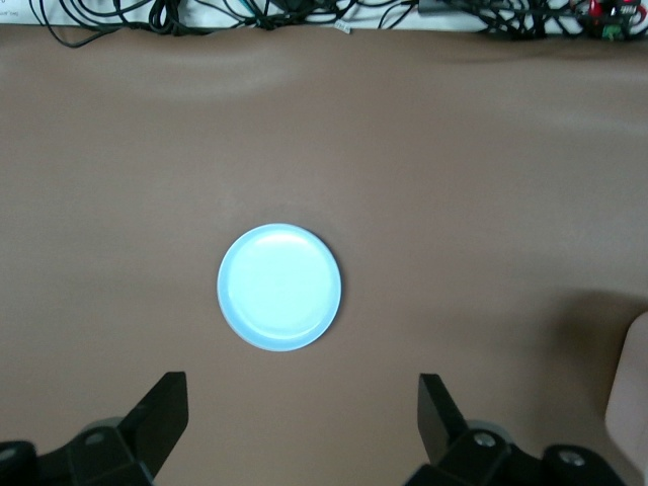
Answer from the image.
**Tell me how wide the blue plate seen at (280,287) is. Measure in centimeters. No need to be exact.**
That'd be about 19 cm.

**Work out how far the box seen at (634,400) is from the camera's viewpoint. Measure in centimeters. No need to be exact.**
The box seen at (634,400) sits about 45 cm away.

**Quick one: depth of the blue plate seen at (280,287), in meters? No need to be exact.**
0.58 m.

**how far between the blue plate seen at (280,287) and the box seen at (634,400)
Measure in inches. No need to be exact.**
approx 18 in

